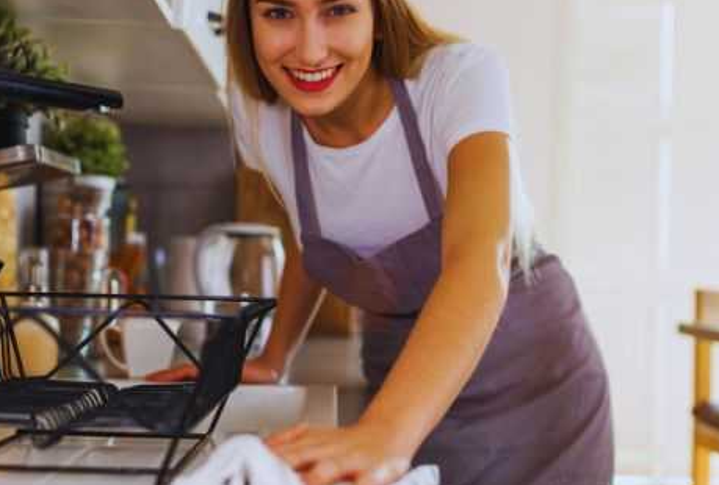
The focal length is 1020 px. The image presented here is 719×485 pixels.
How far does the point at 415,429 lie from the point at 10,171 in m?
0.72

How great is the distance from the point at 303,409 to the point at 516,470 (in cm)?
30

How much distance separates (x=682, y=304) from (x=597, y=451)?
10.2 feet

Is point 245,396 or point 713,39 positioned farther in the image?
point 713,39

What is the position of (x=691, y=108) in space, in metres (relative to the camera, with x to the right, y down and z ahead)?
(1.41, -0.57, 4.33)

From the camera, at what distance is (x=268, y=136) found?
4.20 feet

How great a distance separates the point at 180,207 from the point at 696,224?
253 centimetres

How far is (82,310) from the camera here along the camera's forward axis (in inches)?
24.1

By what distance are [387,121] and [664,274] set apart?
336 centimetres

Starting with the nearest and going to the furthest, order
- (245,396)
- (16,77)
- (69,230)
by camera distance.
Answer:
(16,77) → (245,396) → (69,230)

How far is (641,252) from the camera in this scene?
4309mm

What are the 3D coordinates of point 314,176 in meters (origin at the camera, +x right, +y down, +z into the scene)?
(-0.06, -0.08, 1.27)

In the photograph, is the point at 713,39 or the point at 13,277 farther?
the point at 713,39

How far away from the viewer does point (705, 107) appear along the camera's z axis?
4.34 m

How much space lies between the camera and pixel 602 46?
432 centimetres

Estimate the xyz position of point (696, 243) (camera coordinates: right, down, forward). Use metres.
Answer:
(1.42, 0.00, 4.30)

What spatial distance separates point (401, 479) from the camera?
613 millimetres

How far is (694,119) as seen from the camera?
4330mm

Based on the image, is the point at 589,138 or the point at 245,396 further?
the point at 589,138

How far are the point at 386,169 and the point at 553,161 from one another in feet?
10.4

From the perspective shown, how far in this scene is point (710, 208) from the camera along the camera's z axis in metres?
4.31

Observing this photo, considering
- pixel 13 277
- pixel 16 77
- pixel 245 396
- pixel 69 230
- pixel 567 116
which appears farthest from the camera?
pixel 567 116

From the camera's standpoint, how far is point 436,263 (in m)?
1.24
